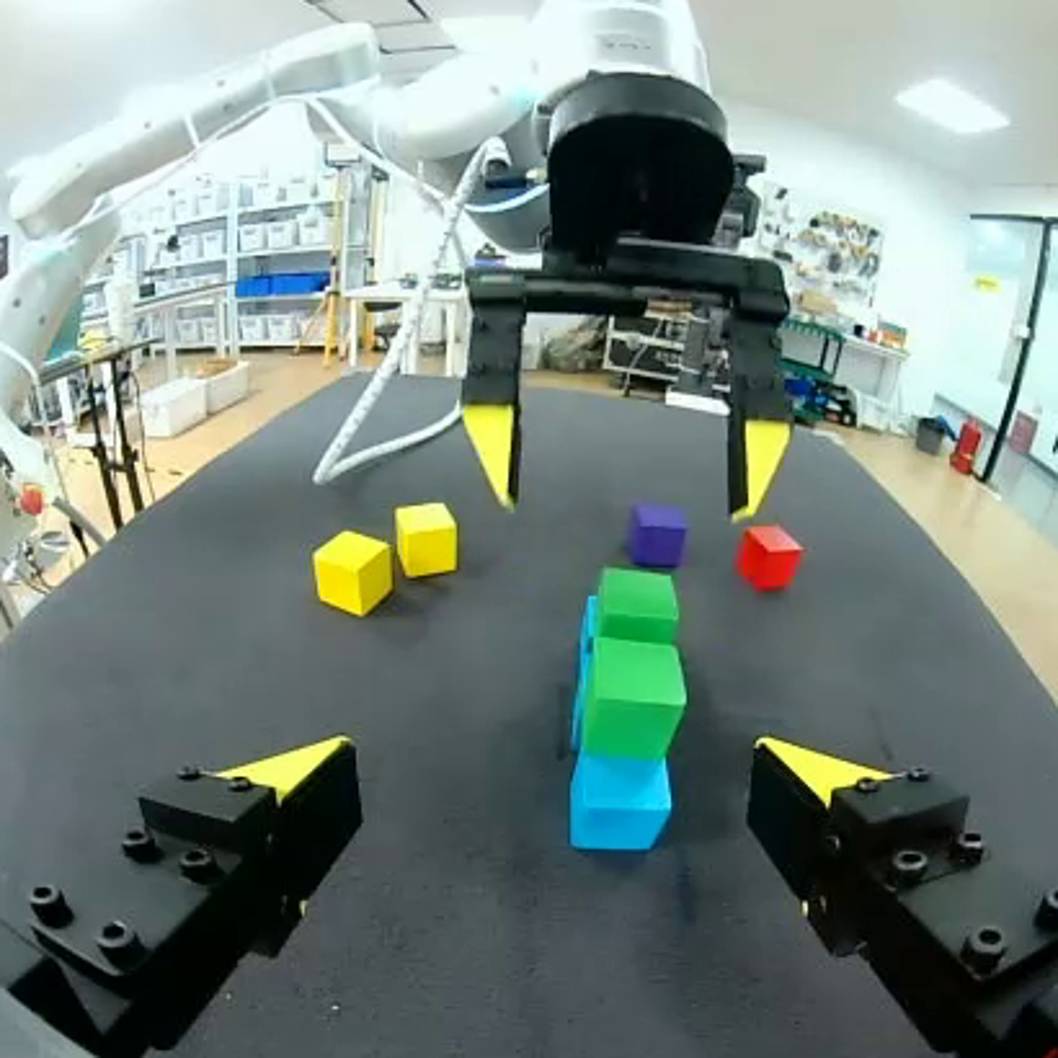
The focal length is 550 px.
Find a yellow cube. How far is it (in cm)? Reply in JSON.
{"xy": [354, 563], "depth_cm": 25.9}
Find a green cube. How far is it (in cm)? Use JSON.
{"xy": [636, 690], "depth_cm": 17.0}
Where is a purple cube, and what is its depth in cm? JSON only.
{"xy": [656, 535], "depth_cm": 33.9}
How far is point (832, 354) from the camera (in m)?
3.88
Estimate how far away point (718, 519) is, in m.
0.42
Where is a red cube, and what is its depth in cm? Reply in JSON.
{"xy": [767, 561], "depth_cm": 33.2}
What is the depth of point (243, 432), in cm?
244.9
